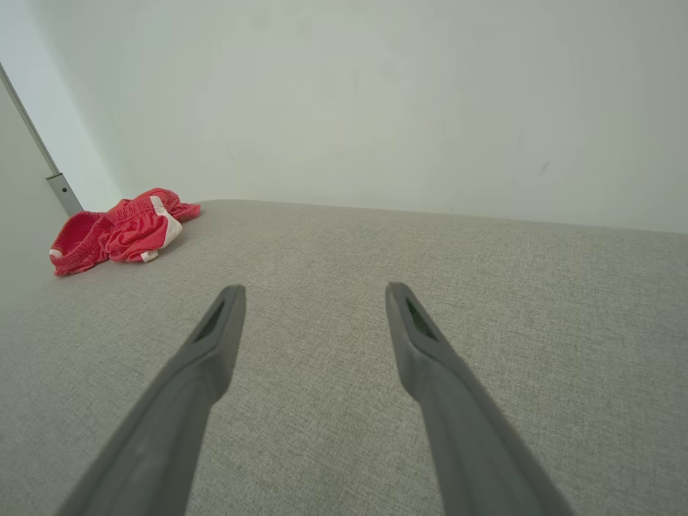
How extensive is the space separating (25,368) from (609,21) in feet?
2.19

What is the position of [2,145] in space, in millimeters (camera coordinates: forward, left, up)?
(871, 896, 297)

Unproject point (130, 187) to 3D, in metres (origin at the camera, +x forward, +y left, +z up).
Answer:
(1.033, 0.641, 0.213)

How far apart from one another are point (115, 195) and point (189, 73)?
598 millimetres

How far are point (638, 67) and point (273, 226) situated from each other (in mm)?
440

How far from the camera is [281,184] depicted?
732mm

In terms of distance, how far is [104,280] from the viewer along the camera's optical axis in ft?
1.25

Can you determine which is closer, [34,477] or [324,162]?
[34,477]

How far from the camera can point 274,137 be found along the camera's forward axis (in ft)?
2.25

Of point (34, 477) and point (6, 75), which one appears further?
point (6, 75)

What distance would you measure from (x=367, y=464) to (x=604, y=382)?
0.413ft

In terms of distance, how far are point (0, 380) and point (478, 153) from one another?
1.973ft

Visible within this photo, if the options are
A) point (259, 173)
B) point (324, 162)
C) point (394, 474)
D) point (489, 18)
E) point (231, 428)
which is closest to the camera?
point (394, 474)

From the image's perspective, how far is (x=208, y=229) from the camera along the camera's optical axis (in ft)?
1.49

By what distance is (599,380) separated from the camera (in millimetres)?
176

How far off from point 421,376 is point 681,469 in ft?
0.47

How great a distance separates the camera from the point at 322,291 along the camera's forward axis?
0.28 metres

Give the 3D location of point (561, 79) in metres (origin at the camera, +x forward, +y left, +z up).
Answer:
(0.436, -0.257, 0.212)

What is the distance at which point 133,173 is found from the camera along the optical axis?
99.0 centimetres

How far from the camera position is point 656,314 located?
8.19 inches

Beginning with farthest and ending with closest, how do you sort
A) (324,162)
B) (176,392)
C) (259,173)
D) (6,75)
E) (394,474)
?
(6,75) > (259,173) > (324,162) > (394,474) > (176,392)

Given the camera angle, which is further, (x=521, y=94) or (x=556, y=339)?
(x=521, y=94)

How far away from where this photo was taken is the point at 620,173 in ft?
1.47
